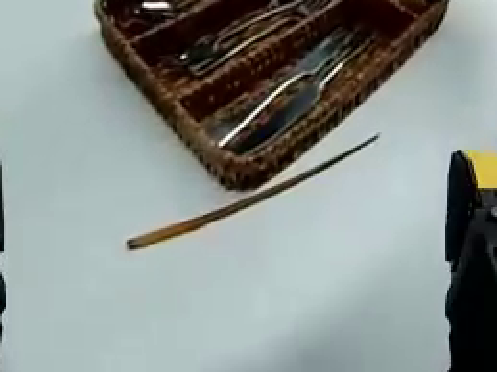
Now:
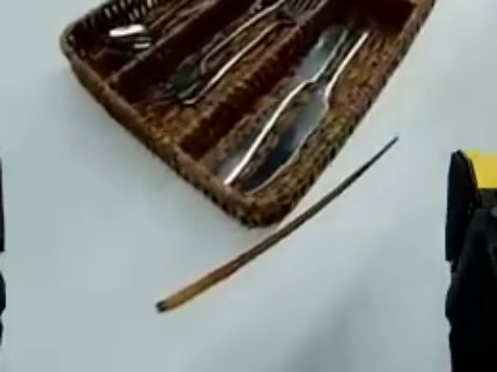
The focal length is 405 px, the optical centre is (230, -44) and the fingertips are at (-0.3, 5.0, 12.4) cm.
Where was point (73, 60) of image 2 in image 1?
[103, 21]
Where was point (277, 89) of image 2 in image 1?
[277, 75]
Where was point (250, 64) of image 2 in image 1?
[257, 48]
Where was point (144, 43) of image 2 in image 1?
[168, 17]
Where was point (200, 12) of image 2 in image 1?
out of view
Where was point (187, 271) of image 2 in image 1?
[164, 216]
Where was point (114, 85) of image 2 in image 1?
[134, 45]
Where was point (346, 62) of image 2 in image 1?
[345, 61]
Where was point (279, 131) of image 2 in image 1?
[271, 110]
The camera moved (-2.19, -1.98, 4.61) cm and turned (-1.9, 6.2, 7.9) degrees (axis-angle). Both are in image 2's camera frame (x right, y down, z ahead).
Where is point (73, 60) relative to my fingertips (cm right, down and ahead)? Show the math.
Same point in image 1: (103, 21)
Lens distortion: too large to triangulate
Depth by eye ≈ 32.8 cm
Right of the camera ≈ -13.7 cm
Down from the camera ≈ 9.1 cm
Offset = (right, down, depth) − fingertips = (-13.7, 9.1, 32.8) − (-0.3, 5.0, 12.4) = (-13.4, 4.1, 20.4) cm
If I closed now, would that point be between the fingertips? no
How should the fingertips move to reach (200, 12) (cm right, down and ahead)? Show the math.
Same point in image 1: out of view, so can't triangulate
Depth by eye ≈ 37.9 cm
Right of the camera = (x − centre x) × depth ÷ focal length = (200 − 230) × 37.9 ÷ 405 = -2.8 cm
Down from the camera = (y − centre y) × depth ÷ focal length = (12 − (-44)) × 37.9 ÷ 405 = 5.2 cm
Offset = (right, down, depth) − fingertips = (-2.8, 5.2, 37.9) − (-0.3, 5.0, 12.4) = (-2.5, 0.2, 25.5) cm
If I closed now, would that point be between the fingertips? no
